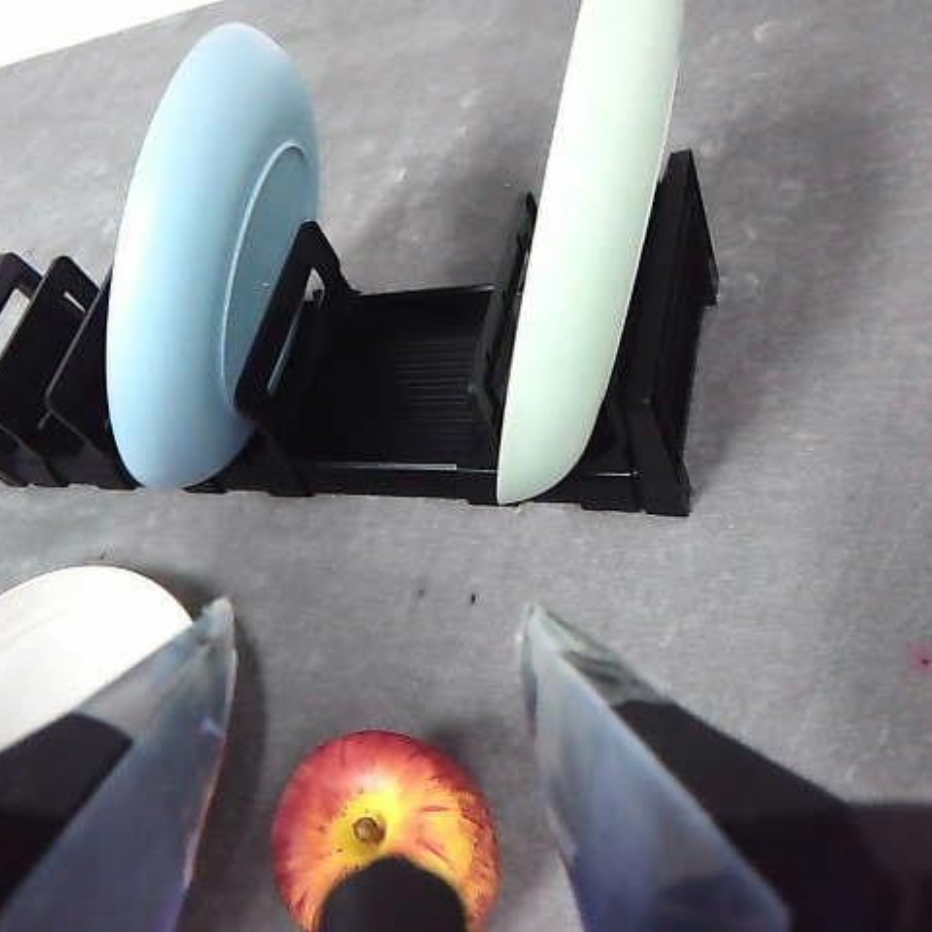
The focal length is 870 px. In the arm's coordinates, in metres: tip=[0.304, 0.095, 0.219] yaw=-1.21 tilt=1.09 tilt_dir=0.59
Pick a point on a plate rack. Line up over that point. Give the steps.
Plate rack: at (383, 371)
Spot straight below the gripper: (619, 917)
Gap right in the image: about -0.076 m
Gap up in the image: about 0.255 m
Image right, in the arm's axes = (cos(yaw), sin(yaw)) = (cos(-1.21), sin(-1.21)) = (0.353, -0.936)
Image up, in the arm's axes = (-sin(yaw), cos(yaw)) = (0.936, 0.353)
Move = gap right * image right + gap up * image up = -0.076 * (0.353, -0.936) + 0.255 * (0.936, 0.353) = (0.212, 0.161) m
Goal = tip + move = (0.304, 0.095) + (0.212, 0.161) = (0.516, 0.256) m
Distance to move = sqrt(0.212^2 + 0.161^2) = 0.266 m
Lined up before the move (within 0.02 m)? 0.266 >= 0.02, so no
